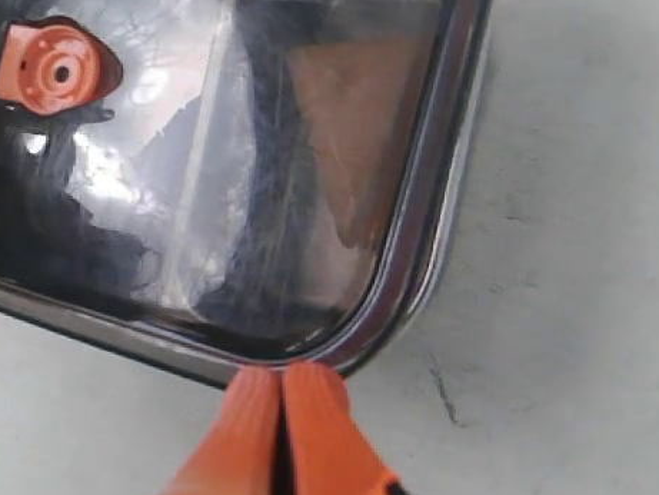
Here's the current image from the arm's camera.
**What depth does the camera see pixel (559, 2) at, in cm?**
around 23.7 cm

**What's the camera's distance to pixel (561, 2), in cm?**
around 23.7 cm

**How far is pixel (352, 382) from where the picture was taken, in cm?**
around 25.3 cm

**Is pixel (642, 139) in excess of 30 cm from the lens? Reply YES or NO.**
NO

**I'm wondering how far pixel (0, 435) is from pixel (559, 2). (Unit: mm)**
around 287 mm

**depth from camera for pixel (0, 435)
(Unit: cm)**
around 31.2 cm

